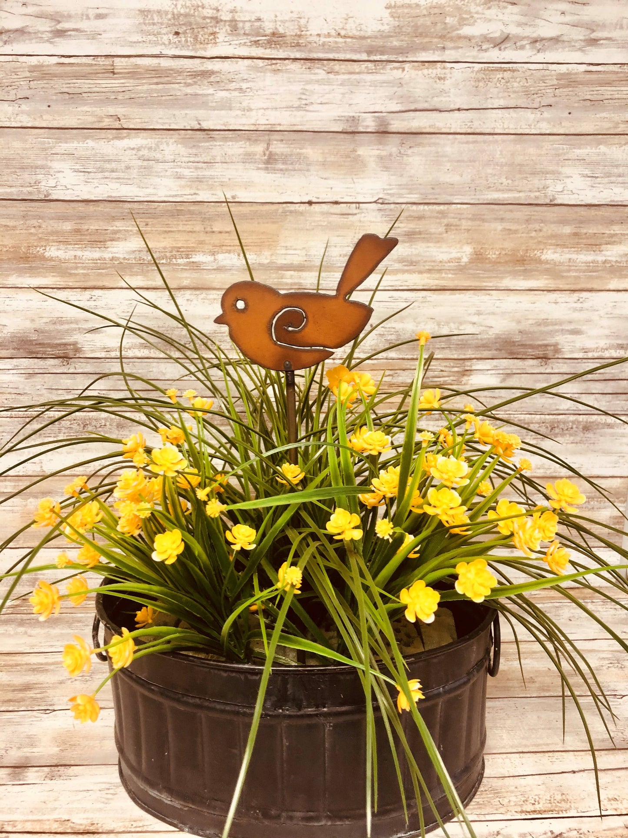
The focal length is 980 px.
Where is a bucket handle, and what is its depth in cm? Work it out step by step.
Pixel: (495, 645)
Edges: (494, 677), (496, 611)
Size in the image = √((496 - 494)² + (677 - 611)²) = 66 px
Real size ≈ 6.0 cm
Distance = focal length × real size / size in the image = 980 × 6.0 / 66 = 89.1 cm
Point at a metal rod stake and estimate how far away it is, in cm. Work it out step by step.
Pixel: (290, 412)
Edges: (290, 369), (293, 462)
Size in the image = √((293 - 290)² + (462 - 369)²) = 93 px
Real size ≈ 8.1 cm
Distance = focal length × real size / size in the image = 980 × 8.1 / 93 = 85.4 cm
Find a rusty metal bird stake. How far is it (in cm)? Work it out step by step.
Pixel: (300, 320)
Edges: (249, 358), (396, 243)
Size in the image = √((396 - 249)² + (358 - 243)²) = 187 px
Real size ≈ 15.7 cm
Distance = focal length × real size / size in the image = 980 × 15.7 / 187 = 82.3 cm
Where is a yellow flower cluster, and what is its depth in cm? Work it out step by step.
Pixel: (349, 384)
Edges: (327, 378), (376, 390)
Size in the image = √((376 - 327)² + (390 - 378)²) = 50 px
Real size ≈ 4.4 cm
Distance = focal length × real size / size in the image = 980 × 4.4 / 50 = 86.2 cm
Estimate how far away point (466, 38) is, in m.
1.126
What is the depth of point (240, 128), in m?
1.138
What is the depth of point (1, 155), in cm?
113.3
